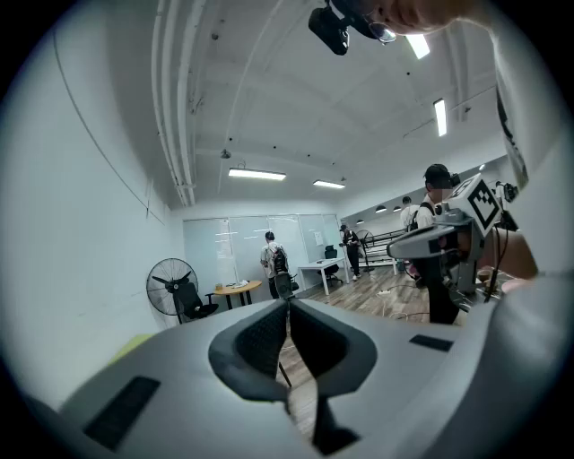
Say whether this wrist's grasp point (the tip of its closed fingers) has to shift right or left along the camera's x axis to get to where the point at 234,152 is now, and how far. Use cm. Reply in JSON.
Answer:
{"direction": "left", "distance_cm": 118.1}

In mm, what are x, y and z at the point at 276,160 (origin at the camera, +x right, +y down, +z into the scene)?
(-259, -1879, 3282)

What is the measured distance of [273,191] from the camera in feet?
14.07

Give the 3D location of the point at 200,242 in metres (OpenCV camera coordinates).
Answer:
(-2.080, 0.256, 2.951)

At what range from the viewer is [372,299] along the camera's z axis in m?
2.21

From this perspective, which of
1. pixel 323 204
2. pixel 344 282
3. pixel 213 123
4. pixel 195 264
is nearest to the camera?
pixel 213 123

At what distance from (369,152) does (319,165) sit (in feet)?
6.03

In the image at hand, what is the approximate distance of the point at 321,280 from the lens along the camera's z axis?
4.28m

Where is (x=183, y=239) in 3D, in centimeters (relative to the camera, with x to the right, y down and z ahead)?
(-242.9, 18.6, 274.3)

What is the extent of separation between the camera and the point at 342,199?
5.51 m

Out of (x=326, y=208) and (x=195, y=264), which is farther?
(x=326, y=208)

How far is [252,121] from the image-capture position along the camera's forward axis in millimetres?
2313

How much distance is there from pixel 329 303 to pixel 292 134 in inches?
157.07

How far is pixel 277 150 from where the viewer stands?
328.1cm

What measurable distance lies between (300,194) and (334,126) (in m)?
2.48

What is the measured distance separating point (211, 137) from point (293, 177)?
2.72 m

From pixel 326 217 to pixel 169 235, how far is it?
500.9 cm

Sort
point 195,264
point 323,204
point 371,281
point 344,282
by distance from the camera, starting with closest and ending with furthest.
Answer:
point 195,264
point 371,281
point 344,282
point 323,204

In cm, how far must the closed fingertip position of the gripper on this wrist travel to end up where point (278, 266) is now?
246.4

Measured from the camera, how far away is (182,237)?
274.1cm

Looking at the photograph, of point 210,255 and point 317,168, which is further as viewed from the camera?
point 317,168

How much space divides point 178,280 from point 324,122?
4.23 m

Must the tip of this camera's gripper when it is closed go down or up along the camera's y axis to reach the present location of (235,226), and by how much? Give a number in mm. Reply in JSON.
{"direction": "up", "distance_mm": 201}

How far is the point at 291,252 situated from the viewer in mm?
4050

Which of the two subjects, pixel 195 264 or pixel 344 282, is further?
pixel 344 282

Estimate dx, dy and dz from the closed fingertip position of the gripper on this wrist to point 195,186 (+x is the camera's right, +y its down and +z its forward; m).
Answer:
(-1.739, -0.925, 2.101)

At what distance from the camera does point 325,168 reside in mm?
4117
